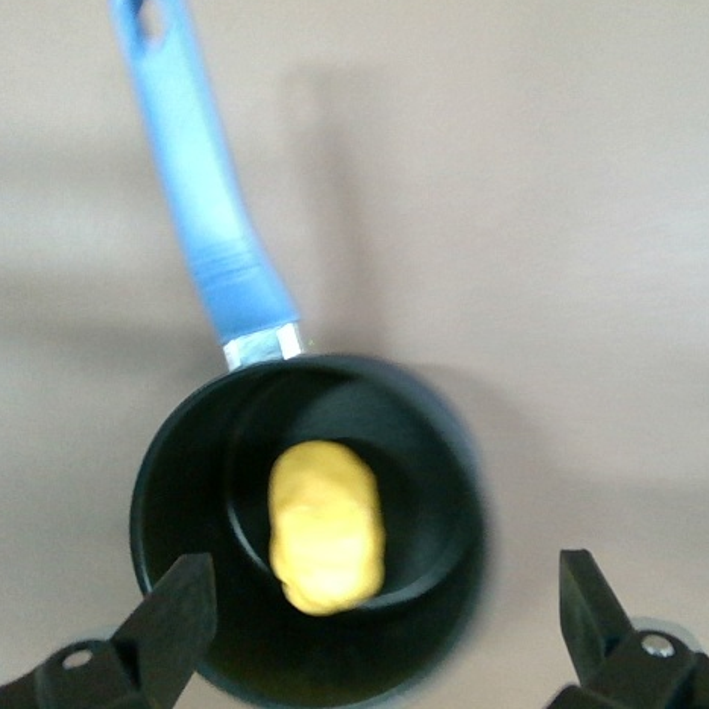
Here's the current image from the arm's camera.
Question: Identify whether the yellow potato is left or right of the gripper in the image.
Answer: left

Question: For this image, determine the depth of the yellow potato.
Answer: 297 millimetres

